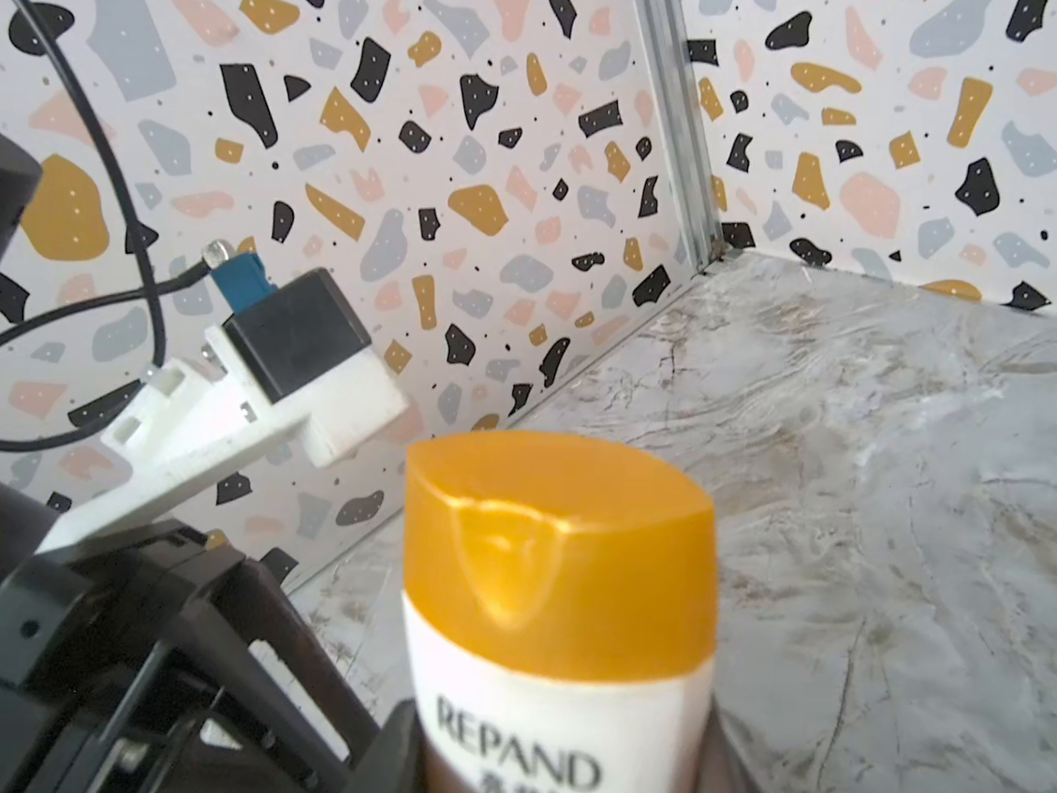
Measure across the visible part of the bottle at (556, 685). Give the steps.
Actual size ≈ 3.5 cm
Opposite edges: (412, 685), (712, 685)
Size in the image = 712 − 412 = 300 px
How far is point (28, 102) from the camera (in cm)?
41.4
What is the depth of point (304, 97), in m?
0.500
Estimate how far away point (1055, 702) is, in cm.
28.7
